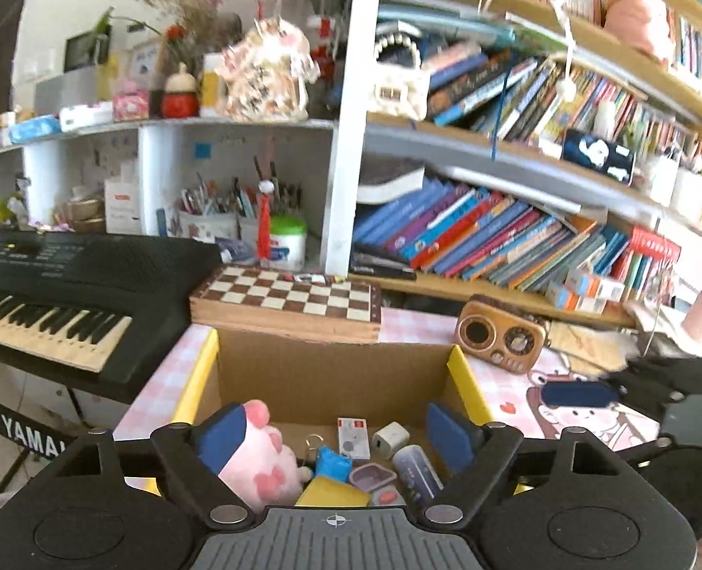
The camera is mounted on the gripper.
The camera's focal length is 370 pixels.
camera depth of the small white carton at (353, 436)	0.351 metres.
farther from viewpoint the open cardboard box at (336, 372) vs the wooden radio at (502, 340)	The wooden radio.
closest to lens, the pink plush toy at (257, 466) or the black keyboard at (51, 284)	The pink plush toy.
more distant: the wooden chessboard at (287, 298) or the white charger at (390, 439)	The wooden chessboard.
